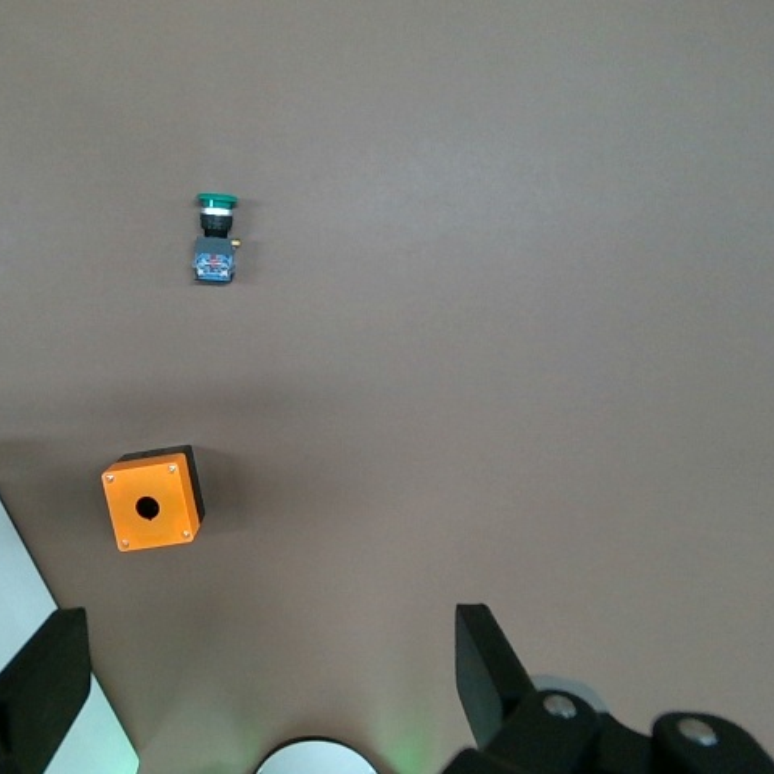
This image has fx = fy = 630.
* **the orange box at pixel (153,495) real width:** 8.3cm
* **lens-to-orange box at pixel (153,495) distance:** 56.9cm
